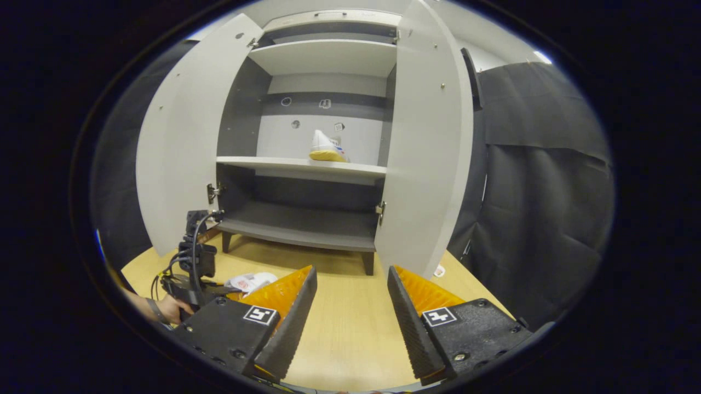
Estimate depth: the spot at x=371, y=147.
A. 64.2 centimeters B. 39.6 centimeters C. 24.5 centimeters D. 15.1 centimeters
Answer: A.
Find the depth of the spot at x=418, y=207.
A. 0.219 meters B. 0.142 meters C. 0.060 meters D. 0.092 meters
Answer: A.
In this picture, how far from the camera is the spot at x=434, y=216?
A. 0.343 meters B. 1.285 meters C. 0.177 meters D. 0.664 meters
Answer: C.
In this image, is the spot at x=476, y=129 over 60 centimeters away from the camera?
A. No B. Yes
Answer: B.
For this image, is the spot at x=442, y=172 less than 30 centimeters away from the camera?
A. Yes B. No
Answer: A.
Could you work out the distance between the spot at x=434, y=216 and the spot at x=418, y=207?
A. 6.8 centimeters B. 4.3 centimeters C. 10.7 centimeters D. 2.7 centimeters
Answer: B.
